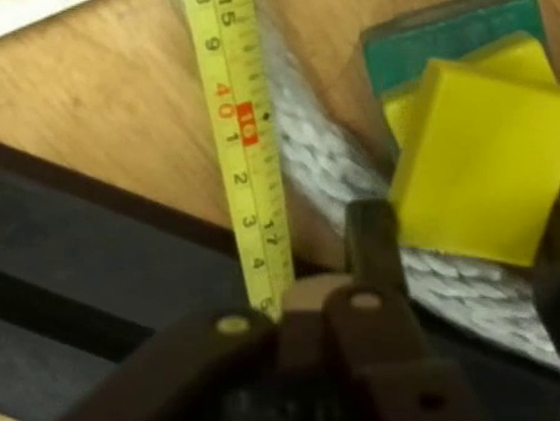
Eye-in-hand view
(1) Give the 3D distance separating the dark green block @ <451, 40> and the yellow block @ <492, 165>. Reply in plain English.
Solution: Straight-line distance, the dark green block @ <451, 40> to the yellow block @ <492, 165>: 4 centimetres.
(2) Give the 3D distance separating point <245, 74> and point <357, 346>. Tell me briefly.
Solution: Straight-line distance, point <245, 74> to point <357, 346>: 9 centimetres.
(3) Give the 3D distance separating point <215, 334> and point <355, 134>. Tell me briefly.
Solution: Straight-line distance, point <215, 334> to point <355, 134>: 11 centimetres.
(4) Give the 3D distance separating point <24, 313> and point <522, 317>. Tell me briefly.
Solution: Straight-line distance, point <24, 313> to point <522, 317>: 12 centimetres.
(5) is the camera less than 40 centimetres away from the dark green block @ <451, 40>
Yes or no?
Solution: yes
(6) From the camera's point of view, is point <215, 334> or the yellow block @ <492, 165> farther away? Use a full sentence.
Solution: Between the yellow block @ <492, 165> and point <215, 334>, the object deeper in the scene is the yellow block @ <492, 165>.
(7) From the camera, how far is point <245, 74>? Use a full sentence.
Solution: From the look of it, point <245, 74> is 20 centimetres from the camera.
